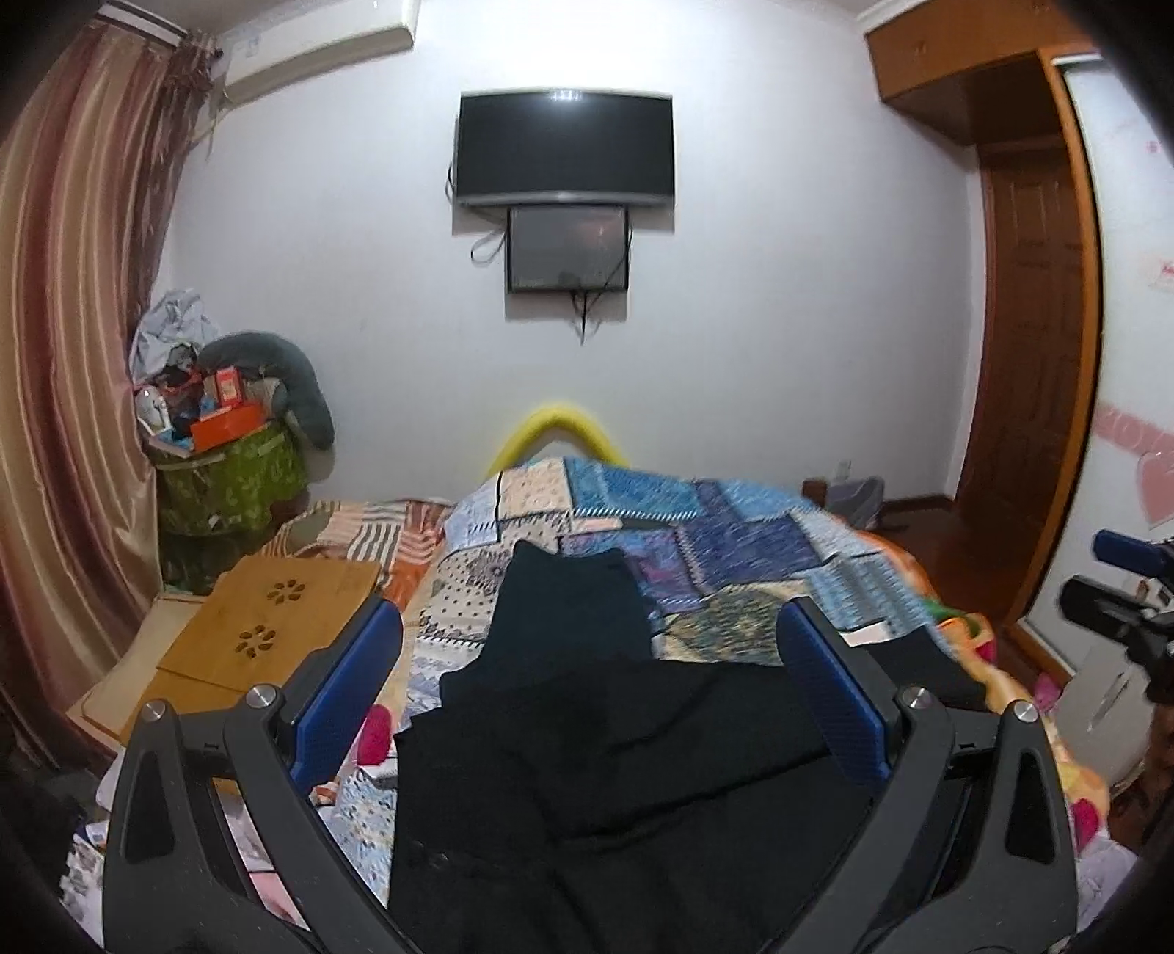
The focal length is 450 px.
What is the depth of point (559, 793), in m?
0.29
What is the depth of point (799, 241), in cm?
142.7
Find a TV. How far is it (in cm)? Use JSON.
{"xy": [540, 147], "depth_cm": 117.9}
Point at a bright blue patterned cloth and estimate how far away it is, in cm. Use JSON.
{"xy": [605, 492], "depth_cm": 84.6}
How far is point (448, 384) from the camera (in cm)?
150.3
